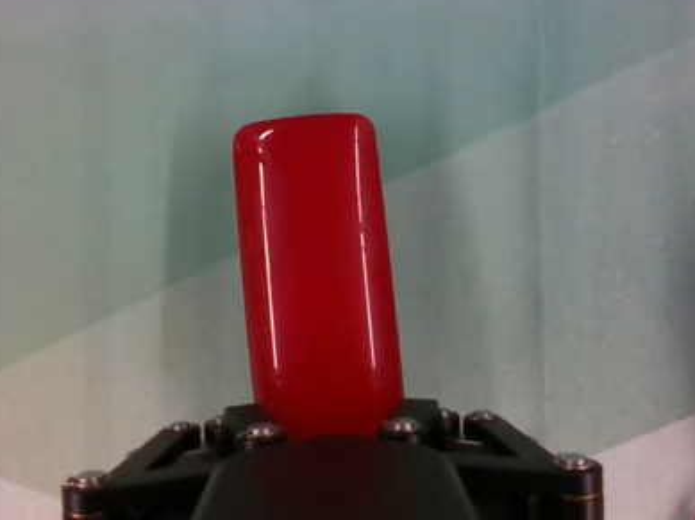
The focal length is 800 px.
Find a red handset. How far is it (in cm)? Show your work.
Pixel: (308, 177)
Opposite edges: (244, 284), (390, 270)
Span in pixels = √((390 - 244)² + (284 - 270)²) = 147 px
True span ≈ 3.3 cm
Distance from the camera = focal length · true span / span in pixels = 800 · 3.3 / 147 = 18.0 cm
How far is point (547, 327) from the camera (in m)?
0.289
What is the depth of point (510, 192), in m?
0.286
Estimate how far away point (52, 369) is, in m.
0.293
